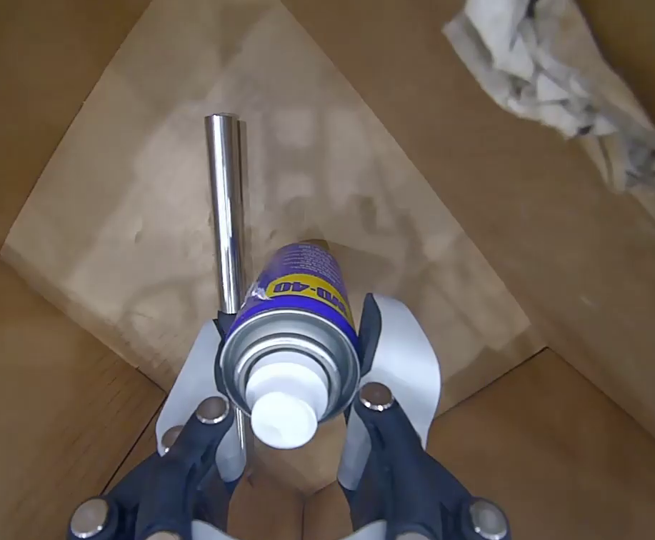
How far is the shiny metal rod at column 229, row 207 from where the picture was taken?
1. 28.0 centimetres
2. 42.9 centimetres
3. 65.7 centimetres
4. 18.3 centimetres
4
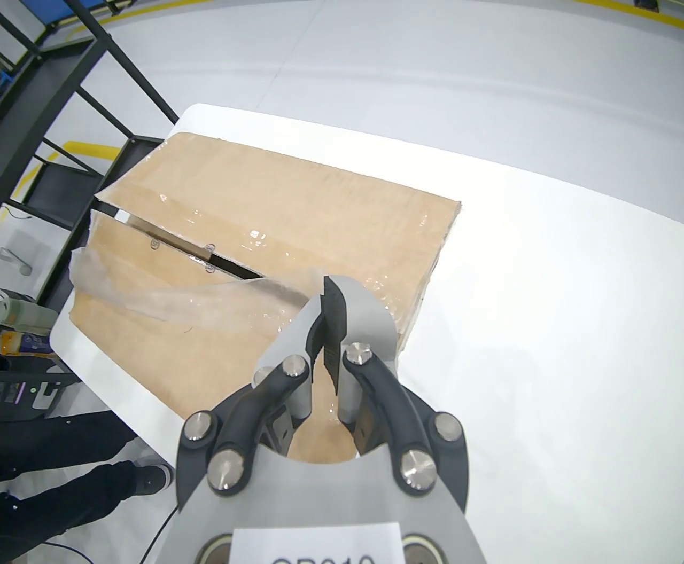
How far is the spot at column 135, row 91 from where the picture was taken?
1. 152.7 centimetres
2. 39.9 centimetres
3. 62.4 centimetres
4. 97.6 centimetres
1
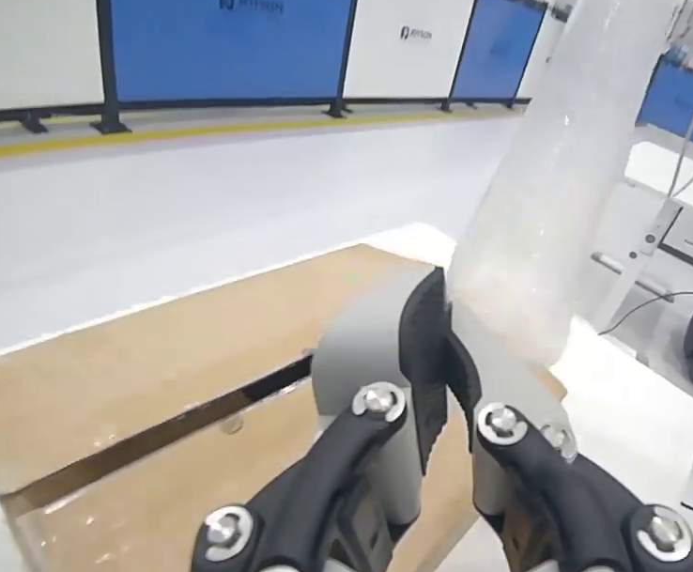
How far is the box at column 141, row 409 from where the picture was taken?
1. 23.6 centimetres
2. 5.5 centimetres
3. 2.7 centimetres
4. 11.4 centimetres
1
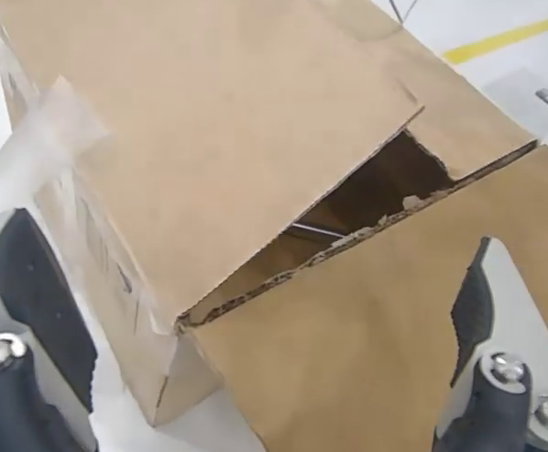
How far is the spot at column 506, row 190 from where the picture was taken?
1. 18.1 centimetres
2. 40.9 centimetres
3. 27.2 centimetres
3
